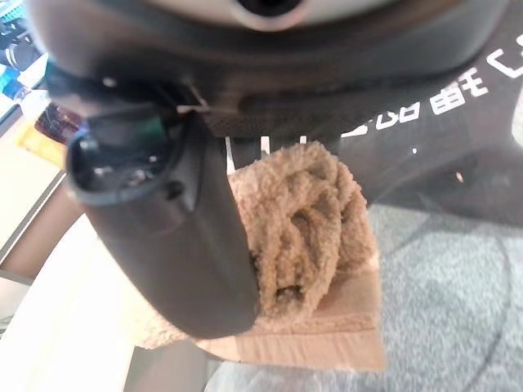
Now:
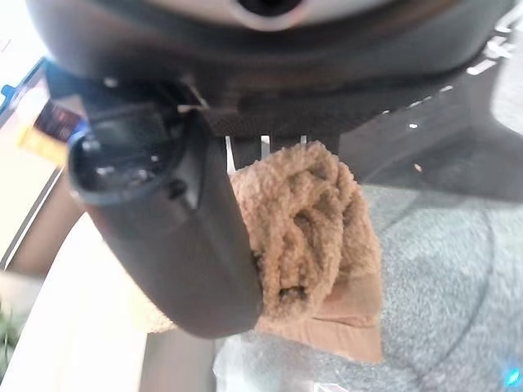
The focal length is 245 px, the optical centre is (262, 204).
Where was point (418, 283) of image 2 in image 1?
[429, 313]
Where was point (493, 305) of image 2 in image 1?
[511, 343]
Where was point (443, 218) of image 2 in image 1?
[456, 244]
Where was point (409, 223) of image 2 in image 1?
[419, 247]
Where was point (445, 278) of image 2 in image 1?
[459, 309]
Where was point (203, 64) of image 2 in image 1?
on the gripper
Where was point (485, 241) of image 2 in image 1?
[501, 271]
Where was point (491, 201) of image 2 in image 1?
[508, 228]
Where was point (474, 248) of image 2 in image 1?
[490, 278]
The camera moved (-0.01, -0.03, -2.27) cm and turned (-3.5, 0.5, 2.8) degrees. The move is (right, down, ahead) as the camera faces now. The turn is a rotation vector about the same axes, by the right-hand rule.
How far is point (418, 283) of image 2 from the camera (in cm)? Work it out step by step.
Match in image 1: (429, 313)
Lens distortion: small
With the camera's turn undone = (429, 313) rotated by (3.5, -0.5, -2.8) degrees = (427, 287)
Disparity in x = 427 − 418 = 9 px, too small to triangulate
Estimated depth ≈ 42.5 cm
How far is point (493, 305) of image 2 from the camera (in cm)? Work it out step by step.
Match in image 1: (511, 343)
Lens distortion: too large to triangulate
Estimated depth ≈ 35.0 cm
